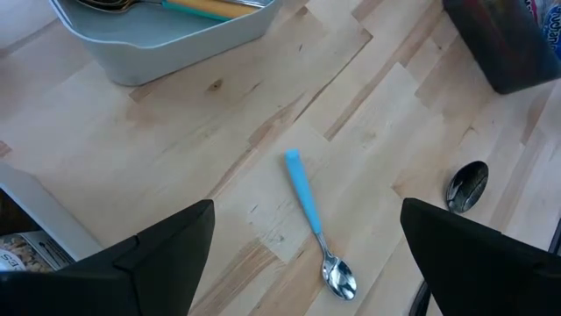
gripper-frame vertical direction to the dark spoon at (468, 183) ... down
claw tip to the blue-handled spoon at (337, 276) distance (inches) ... 7.8
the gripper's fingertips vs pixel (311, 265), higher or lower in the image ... higher
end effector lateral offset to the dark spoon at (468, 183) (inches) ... right by 8.2
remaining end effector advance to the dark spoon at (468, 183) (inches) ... 8.1
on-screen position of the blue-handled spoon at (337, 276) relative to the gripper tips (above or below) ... below
